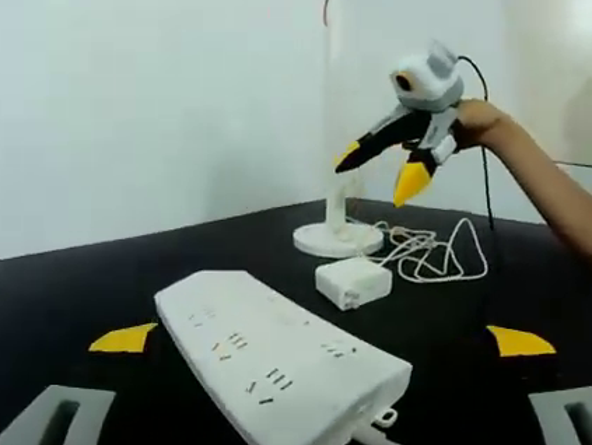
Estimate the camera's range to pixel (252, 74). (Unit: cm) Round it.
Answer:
About 62 cm.
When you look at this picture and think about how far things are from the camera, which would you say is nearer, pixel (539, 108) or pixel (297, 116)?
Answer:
Pixel (539, 108).
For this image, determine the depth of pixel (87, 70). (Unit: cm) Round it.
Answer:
About 38 cm.
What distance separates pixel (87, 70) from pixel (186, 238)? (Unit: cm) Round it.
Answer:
About 37 cm.
